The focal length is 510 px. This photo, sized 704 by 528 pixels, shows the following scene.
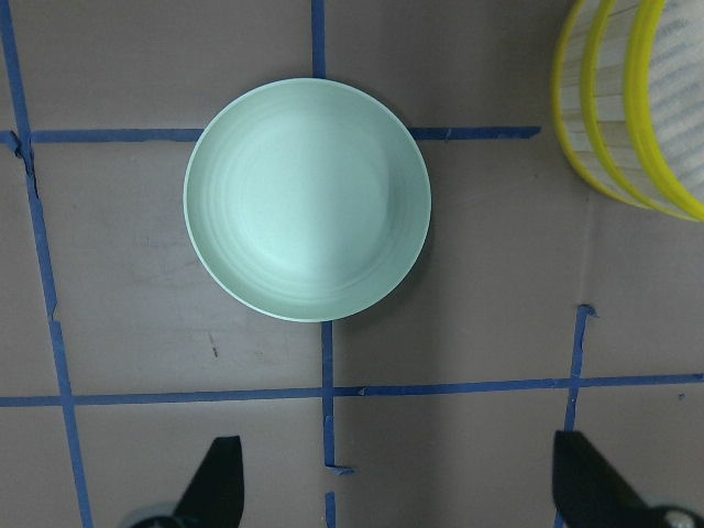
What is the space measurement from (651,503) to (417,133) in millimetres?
469

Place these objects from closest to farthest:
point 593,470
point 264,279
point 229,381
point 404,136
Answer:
point 593,470 → point 404,136 → point 264,279 → point 229,381

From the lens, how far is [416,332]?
0.479 m

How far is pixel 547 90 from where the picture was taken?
0.428m

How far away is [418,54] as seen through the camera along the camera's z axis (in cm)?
41.4

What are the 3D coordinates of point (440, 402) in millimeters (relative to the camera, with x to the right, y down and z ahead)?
(84, 133, 499)

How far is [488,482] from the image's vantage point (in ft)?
1.728

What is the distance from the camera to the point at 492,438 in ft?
1.684

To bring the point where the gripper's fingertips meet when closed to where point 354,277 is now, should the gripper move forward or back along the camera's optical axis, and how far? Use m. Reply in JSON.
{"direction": "forward", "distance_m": 0.293}

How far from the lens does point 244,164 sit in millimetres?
421

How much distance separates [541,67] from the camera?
423 mm

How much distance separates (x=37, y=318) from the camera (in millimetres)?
453

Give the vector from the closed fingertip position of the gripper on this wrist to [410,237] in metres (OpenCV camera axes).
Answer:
(0.035, -0.082, 0.274)

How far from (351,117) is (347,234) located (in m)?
0.099

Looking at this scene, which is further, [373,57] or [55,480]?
[55,480]

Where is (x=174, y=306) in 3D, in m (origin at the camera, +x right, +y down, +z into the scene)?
(-0.162, 0.036, 0.458)

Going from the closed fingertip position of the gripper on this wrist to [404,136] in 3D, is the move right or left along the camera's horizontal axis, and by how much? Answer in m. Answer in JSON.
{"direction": "right", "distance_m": 0.027}

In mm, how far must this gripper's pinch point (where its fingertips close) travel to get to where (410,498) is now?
412

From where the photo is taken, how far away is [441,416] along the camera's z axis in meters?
0.504

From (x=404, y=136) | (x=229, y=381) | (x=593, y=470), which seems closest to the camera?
(x=593, y=470)

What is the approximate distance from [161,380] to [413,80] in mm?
350

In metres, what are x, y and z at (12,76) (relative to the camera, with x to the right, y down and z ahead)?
(-0.270, -0.150, 0.400)

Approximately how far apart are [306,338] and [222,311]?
0.080 metres

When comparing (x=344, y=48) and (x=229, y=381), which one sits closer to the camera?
(x=344, y=48)

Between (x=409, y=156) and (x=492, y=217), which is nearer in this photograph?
(x=409, y=156)

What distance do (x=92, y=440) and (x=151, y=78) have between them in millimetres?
339

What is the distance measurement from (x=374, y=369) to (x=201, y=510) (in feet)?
1.250
